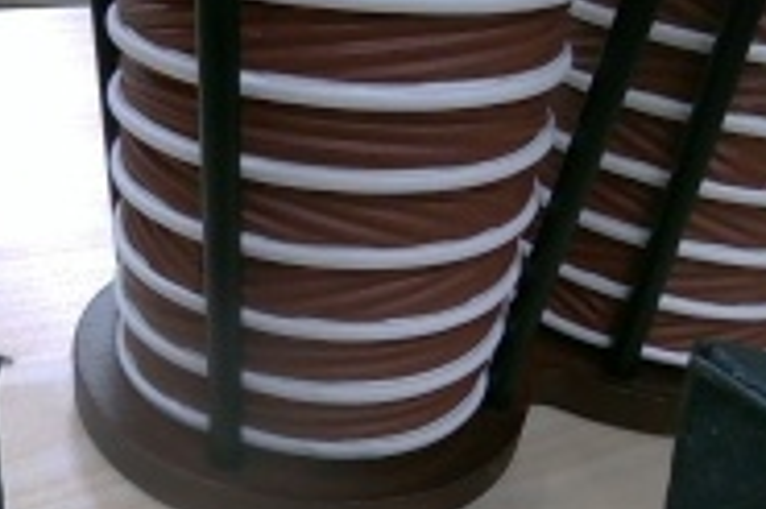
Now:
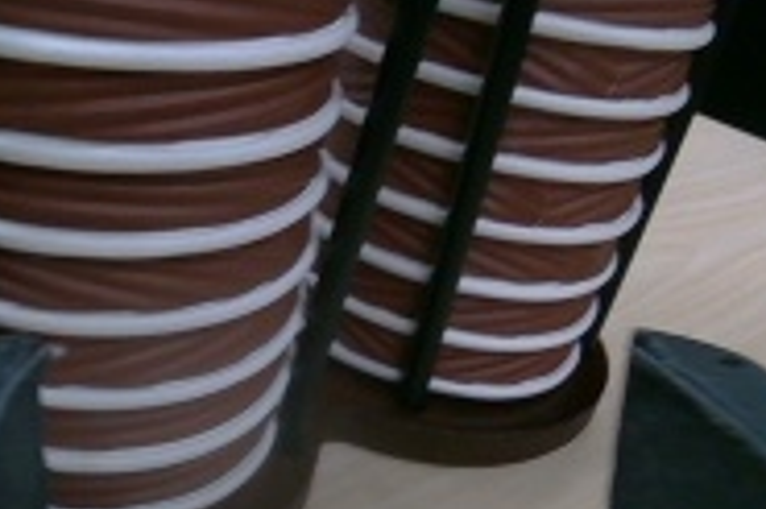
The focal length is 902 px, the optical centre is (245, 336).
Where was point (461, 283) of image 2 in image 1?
[681, 247]
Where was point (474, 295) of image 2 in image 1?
[694, 259]
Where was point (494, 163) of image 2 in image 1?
[724, 122]
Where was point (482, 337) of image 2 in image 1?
[700, 304]
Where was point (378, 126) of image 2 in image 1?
[609, 81]
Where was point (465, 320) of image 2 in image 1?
[683, 286]
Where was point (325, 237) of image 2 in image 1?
[544, 199]
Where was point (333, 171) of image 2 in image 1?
[555, 136]
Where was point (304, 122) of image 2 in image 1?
[542, 68]
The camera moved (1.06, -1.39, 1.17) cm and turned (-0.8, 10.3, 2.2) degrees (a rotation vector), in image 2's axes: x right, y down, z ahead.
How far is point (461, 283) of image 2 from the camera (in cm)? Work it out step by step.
Match in image 1: (681, 247)
Lens distortion: small
Corrected for the turn = (681, 247) rotated by (0.8, -10.3, -2.2) degrees = (492, 228)
Parallax in y = 228 − 283 = -55 px
Pixels from centre = 228 − 336 = -108 px
Depth = (focal length × move down − pixels from centre × move ahead) / parallax = (902 × (-1.39) − (-108) × 1.17) / (-55) = (-1253.78 − (-126.36)) / (-55) = -1127.42 / (-55) = 20.5 cm
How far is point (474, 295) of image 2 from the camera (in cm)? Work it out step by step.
Match in image 1: (694, 259)
Lens distortion: small
Corrected for the turn = (694, 259) rotated by (0.8, -10.3, -2.2) degrees = (504, 239)
Parallax in y = 239 − 295 = -56 px
Pixels from centre = 239 − 336 = -97 px
Depth = (focal length × move down − pixels from centre × move ahead) / parallax = (902 × (-1.39) − (-97) × 1.17) / (-56) = (-1253.78 − (-113.49)) / (-56) = -1140.29 / (-56) = 20.4 cm
